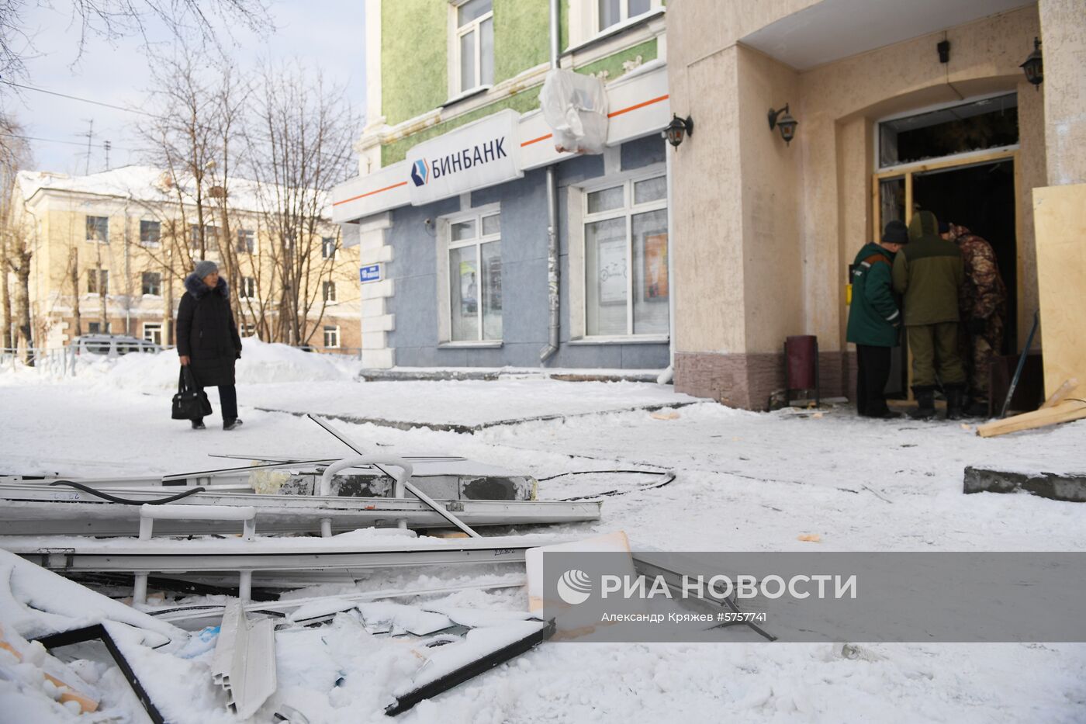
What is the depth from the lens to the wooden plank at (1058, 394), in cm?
521.5
